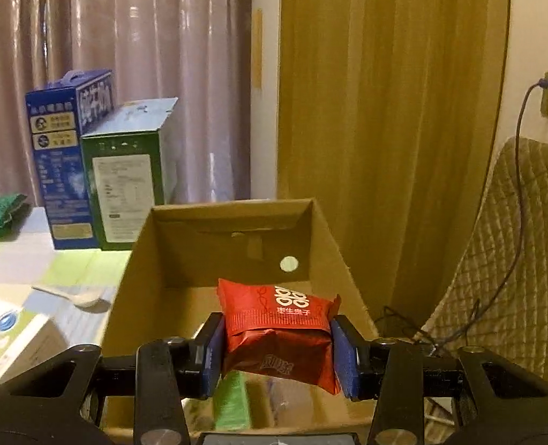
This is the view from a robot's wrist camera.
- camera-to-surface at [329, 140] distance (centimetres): 79
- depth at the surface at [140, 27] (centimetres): 136
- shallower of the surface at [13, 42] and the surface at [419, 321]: surface at [419, 321]
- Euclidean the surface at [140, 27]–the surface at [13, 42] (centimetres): 56
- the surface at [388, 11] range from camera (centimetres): 68
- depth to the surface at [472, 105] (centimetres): 78
